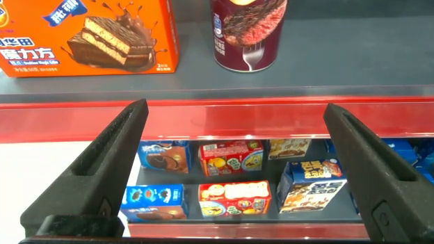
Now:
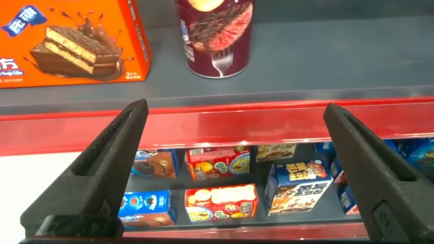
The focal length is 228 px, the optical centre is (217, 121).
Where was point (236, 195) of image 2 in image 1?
[250, 191]
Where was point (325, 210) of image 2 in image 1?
[336, 210]
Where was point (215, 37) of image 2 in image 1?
[248, 30]
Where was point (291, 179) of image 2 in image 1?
[306, 176]
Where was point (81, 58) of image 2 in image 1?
[115, 49]
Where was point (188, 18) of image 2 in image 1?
[223, 11]
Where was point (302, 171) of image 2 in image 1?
[318, 169]
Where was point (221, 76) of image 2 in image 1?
[250, 70]
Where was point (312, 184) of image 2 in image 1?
[327, 183]
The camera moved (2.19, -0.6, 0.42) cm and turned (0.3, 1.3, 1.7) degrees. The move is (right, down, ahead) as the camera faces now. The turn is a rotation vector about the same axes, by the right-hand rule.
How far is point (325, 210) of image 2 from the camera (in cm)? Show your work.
Same point in image 1: (336, 210)
Lens distortion: small
With the camera's turn undone = (336, 210) rotated by (-0.3, -1.3, -1.7) degrees = (332, 207)
Disparity in x = 332 - 325 = 7 px, too small to triangulate
Depth by eye ≈ 50.9 cm
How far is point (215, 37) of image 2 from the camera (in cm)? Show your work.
Same point in image 1: (248, 30)
Lens distortion: small
With the camera's turn undone = (248, 30) rotated by (-0.3, -1.3, -1.7) degrees = (240, 31)
Disparity in x = 240 - 215 = 25 px
Pixels from centre = 240 - 217 = 23 px
Depth = (focal length · move right - pixels from centre · move ahead) / disparity = (228 · 2.19 - 23 · 0.42) / 25 = (499.32 - 9.66) / 25 = 489.66 / 25 = 19.6 cm
